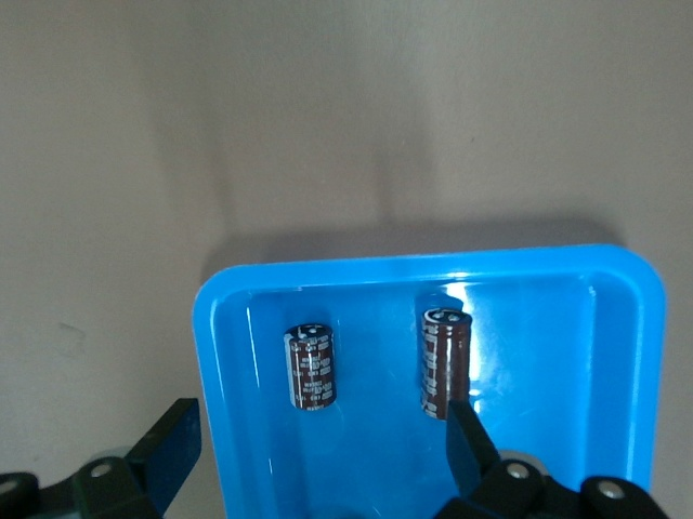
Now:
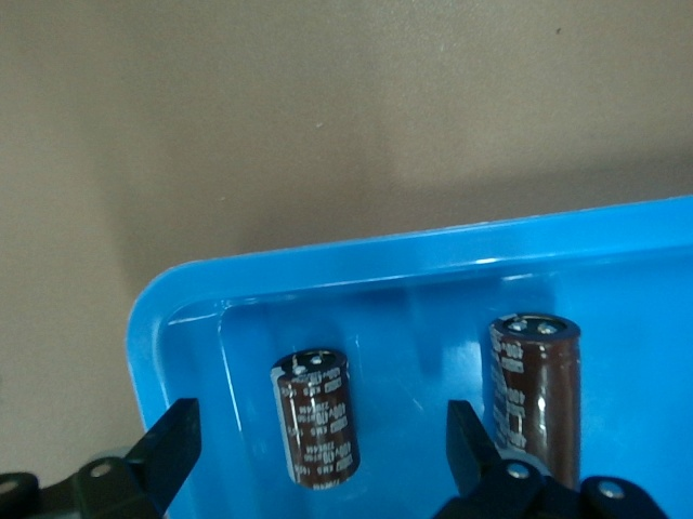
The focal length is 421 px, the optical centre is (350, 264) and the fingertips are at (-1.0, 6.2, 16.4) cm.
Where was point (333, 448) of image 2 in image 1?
[321, 385]
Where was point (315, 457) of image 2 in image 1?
[309, 390]
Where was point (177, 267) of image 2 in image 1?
[228, 268]
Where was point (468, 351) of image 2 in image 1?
[409, 330]
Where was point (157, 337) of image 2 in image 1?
[214, 310]
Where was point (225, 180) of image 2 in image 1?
[258, 211]
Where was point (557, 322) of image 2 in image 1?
[461, 314]
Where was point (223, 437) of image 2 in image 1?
[247, 377]
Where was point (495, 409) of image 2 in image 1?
[422, 366]
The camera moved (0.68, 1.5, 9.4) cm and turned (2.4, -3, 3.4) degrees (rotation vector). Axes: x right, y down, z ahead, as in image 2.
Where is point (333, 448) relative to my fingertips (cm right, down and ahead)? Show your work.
Same point in image 1: (321, 385)
Lens distortion: small
Without the rotation = (321, 385) rotated by (-2.4, 3, -3.4) degrees = (351, 405)
Parallax in y = 405 − 448 = -43 px
Pixels from centre = 405 − 264 = 141 px
Depth = (focal length × move down − pixels from centre × move ahead) ÷ parallax = (421 × 1.5 − 141 × 9.4) ÷ (-43) = (631.5 − 1325.4) ÷ (-43) = -693.9 ÷ (-43) = 16.1 cm
Right of the camera = (x − centre x) × depth ÷ focal length = (333 − 350) × 16.1 ÷ 421 = -0.7 cm
Down from the camera = (y − centre y) × depth ÷ focal length = (448 − 264) × 16.1 ÷ 421 = 7.0 cm
Offset = (right, down, depth) − fingertips = (-0.7, 7.0, 16.1) − (-1.0, 6.2, 16.4) = (0.3, 0.8, -0.3) cm
Between the fingers? yes
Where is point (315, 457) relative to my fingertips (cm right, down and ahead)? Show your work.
Same point in image 1: (309, 390)
Lens distortion: small
Without the rotation = (309, 390) rotated by (-2.4, 3, -3.4) degrees = (339, 411)
Parallax in y = 411 − 457 = -46 px
Pixels from centre = 411 − 264 = 147 px
Depth = (focal length × move down − pixels from centre × move ahead) ÷ parallax = (421 × 1.5 − 147 × 9.4) ÷ (-46) = (631.5 − 1381.8) ÷ (-46) = -750.3 ÷ (-46) = 16.3 cm
Right of the camera = (x − centre x) × depth ÷ focal length = (315 − 350) × 16.3 ÷ 421 = -1.4 cm
Down from the camera = (y − centre y) × depth ÷ focal length = (457 − 264) × 16.3 ÷ 421 = 7.5 cm
Offset = (right, down, depth) − fingertips = (-1.4, 7.5, 16.3) − (-1.0, 6.2, 16.4) = (-0.4, 1.3, -0.1) cm
Between the fingers? maybe
